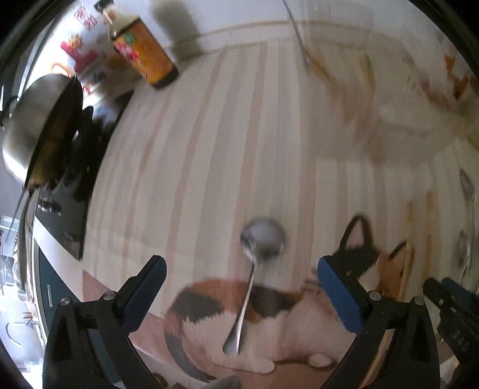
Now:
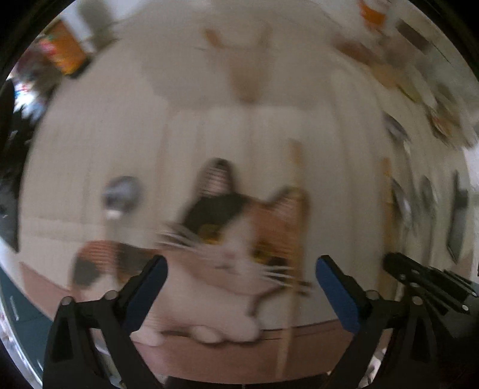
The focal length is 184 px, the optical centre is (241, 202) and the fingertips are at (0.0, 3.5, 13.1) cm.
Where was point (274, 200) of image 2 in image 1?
[394, 251]
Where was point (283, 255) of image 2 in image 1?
[395, 296]
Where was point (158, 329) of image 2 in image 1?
[275, 359]
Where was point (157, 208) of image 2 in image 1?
[301, 256]
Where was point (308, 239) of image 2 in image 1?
[409, 283]
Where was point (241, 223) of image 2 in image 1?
[371, 270]
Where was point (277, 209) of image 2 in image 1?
[394, 259]
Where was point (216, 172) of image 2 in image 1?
[355, 226]
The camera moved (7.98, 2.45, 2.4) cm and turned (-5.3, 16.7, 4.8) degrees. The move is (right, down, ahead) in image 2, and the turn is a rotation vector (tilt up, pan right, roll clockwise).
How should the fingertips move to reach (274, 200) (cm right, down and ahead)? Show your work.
In image 1: (394, 251)
Lens distortion: too large to triangulate
Depth by eye ≈ 14.1 cm
Right of the camera = (x - centre x) * depth / focal length = (274 - 241) * 14.1 / 184 = 2.5 cm
Down from the camera = (y - centre y) * depth / focal length = (200 - 202) * 14.1 / 184 = -0.2 cm
Offset = (right, down, depth) - fingertips = (2.5, -0.2, 14.1) - (0.0, 3.5, 13.1) = (2.5, -3.7, 1.0) cm
Would closing now pinch that exact spot? no
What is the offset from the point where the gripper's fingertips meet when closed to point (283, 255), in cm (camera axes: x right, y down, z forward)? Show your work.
In image 1: (395, 296)
Lens distortion: too large to triangulate
Depth by eye ≈ 13.6 cm
Right of the camera ≈ 3.3 cm
Down from the camera ≈ 4.1 cm
Offset = (right, down, depth) - fingertips = (3.3, 4.1, 13.6) - (0.0, 3.5, 13.1) = (3.3, 0.6, 0.5) cm
Would closing now pinch that exact spot? maybe
